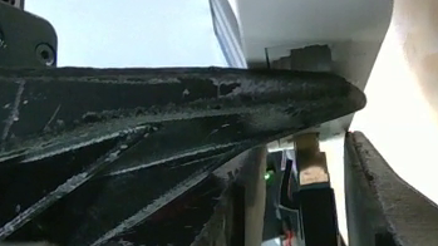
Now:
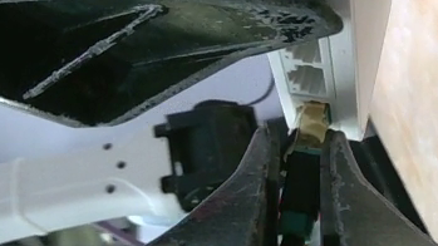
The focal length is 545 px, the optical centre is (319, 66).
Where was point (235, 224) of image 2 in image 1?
on the gripper
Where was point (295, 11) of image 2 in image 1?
moved
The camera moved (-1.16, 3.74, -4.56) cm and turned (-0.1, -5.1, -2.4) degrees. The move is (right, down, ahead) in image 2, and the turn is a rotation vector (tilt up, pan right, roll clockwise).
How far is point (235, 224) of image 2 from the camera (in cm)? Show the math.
Same point in image 1: it moves with the camera, so can't triangulate
Estimated depth ≈ 8.3 cm
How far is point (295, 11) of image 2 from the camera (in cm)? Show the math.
Same point in image 1: it moved, so can't triangulate
Estimated depth ≈ 10.8 cm
